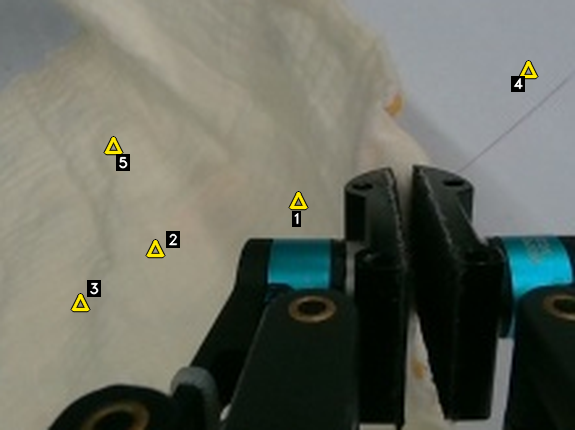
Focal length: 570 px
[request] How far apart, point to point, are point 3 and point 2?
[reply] roughly 0.034m
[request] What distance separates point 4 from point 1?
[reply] roughly 0.108m
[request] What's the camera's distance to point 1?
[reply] roughly 0.212m
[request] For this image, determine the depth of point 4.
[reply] roughly 0.221m
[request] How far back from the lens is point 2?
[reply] roughly 0.226m
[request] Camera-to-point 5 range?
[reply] roughly 0.267m
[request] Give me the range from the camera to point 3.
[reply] roughly 0.223m
